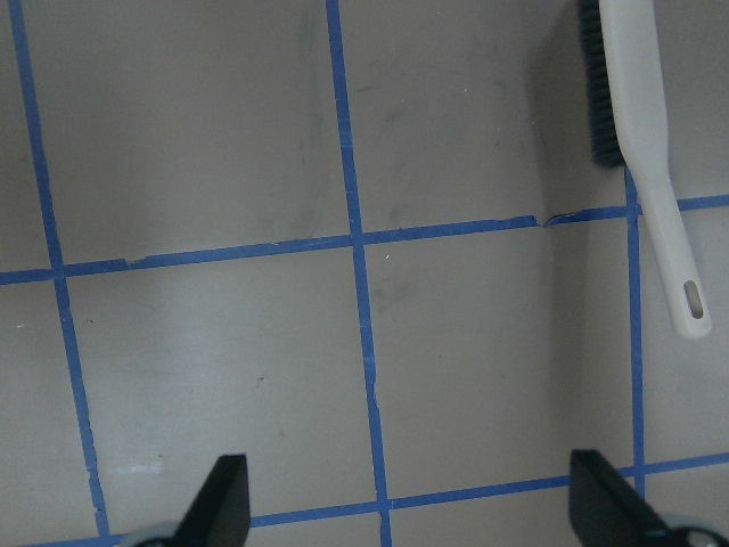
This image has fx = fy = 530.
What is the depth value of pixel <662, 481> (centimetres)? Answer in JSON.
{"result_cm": 48.8}
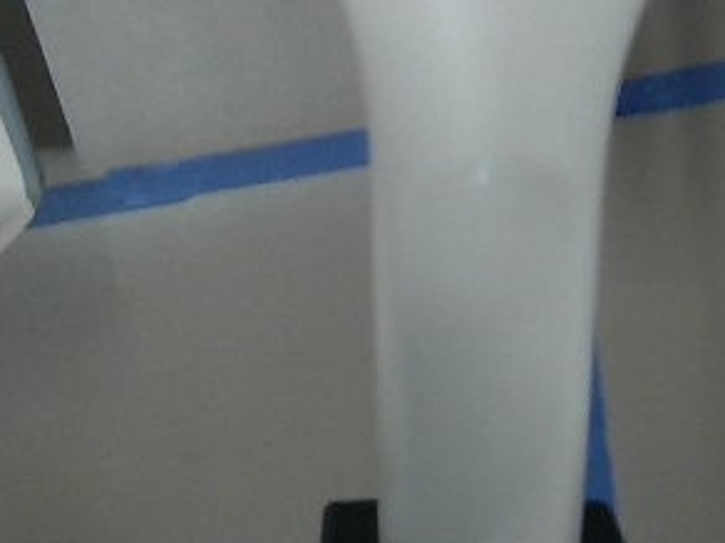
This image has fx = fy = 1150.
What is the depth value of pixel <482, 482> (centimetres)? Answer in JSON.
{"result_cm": 13.0}
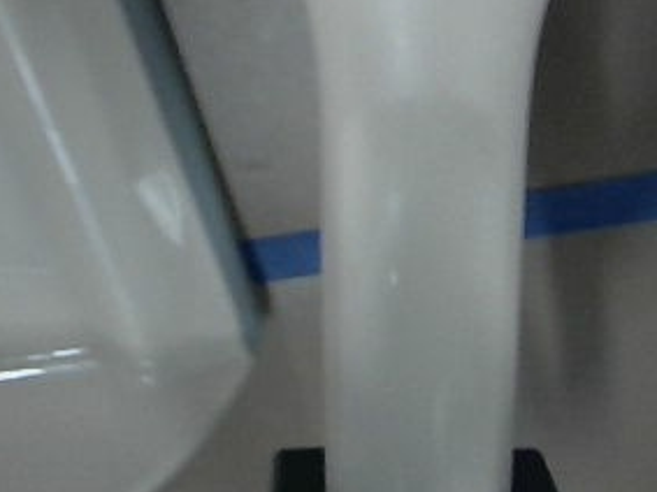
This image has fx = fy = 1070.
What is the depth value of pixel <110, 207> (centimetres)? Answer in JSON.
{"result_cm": 18.3}
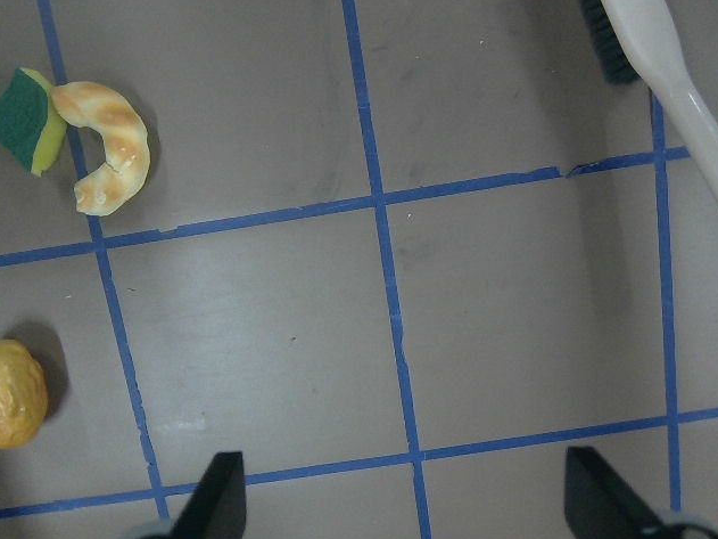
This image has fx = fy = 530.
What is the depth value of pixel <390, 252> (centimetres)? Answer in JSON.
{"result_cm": 45.5}
